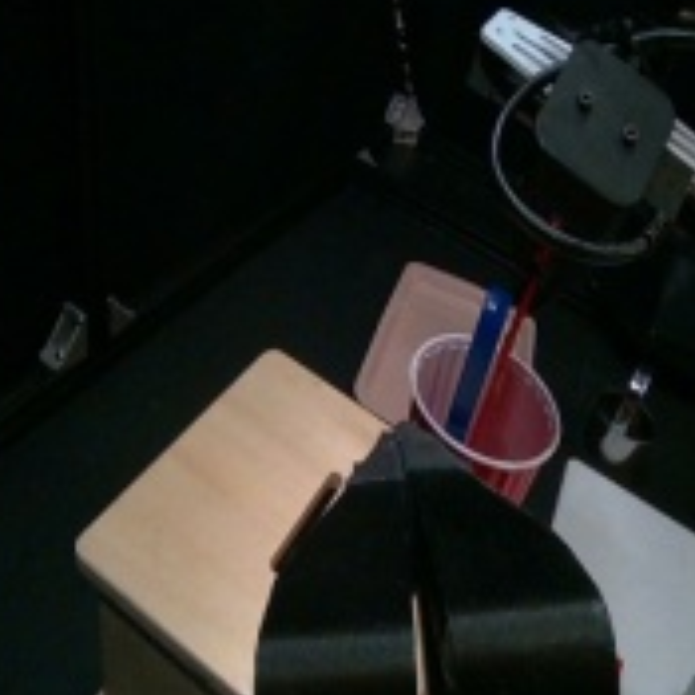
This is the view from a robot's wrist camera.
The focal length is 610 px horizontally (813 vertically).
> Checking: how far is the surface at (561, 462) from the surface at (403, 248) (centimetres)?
26.4 cm
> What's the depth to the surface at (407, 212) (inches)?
28.8 in
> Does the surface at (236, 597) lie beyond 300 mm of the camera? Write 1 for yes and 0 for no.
0
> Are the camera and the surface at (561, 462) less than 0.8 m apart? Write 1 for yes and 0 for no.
1
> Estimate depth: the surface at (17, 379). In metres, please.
0.453 m
